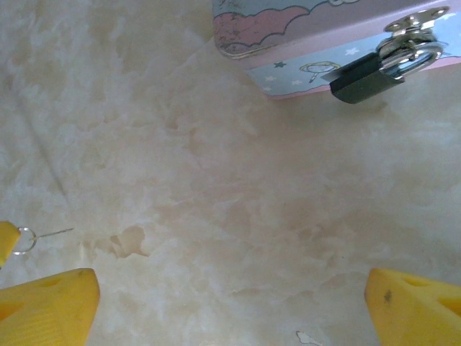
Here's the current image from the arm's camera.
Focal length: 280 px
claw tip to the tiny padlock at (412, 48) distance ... 5.3 inches
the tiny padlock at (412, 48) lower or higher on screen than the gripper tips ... higher
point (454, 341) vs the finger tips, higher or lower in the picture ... lower
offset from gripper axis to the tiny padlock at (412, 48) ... right 3.4 inches and up 2.7 inches
